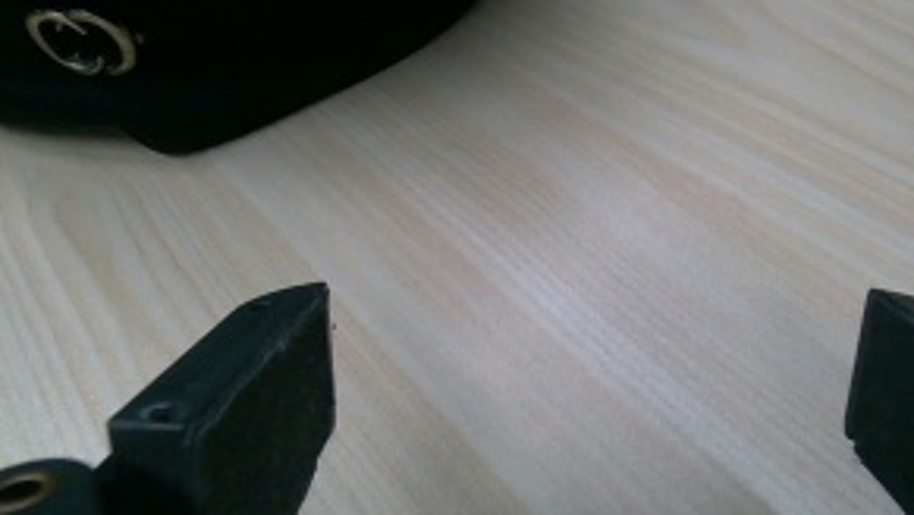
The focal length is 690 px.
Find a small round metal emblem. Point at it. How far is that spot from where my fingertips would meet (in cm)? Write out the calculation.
Where the fingertips would meet: pixel (577, 309), depth ~ 11.2 cm
Small round metal emblem: pixel (105, 58), depth ~ 16.9 cm
Ahead = object depth - fingertip depth = 16.9 - 11.2 = 5.7 cm
Right of the fingertips ~ -11.3 cm
Down from the fingertips ~ -5.9 cm
Total distance = sqrt(ahead**2 + right**2 + down**2) = sqrt(5.7**2 + (-11.3)**2 + (-5.9)**2) = 14.0 cm
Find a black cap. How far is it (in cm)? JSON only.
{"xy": [161, 14], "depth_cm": 16.5}
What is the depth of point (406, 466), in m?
0.131
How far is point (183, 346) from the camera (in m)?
0.150
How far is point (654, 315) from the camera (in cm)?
14.5
